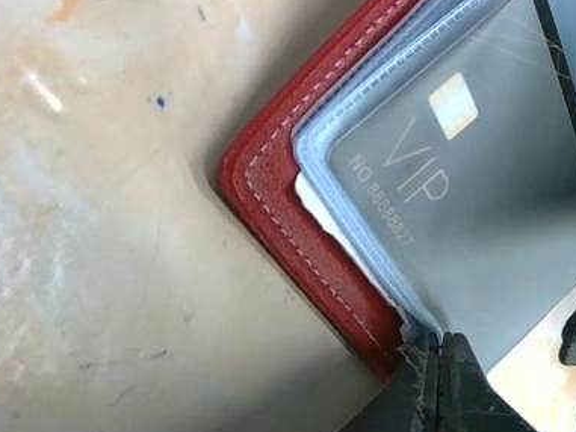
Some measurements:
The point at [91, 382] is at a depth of 9.1 centimeters.
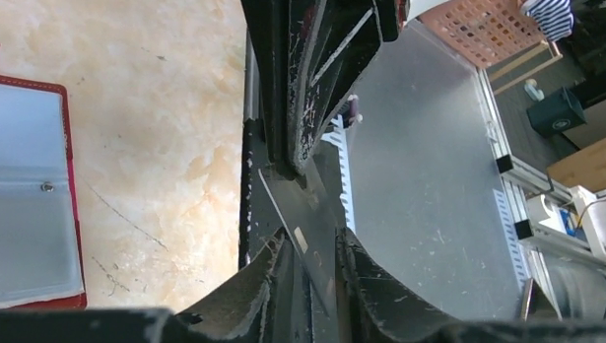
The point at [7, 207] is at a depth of 24.8 centimeters.
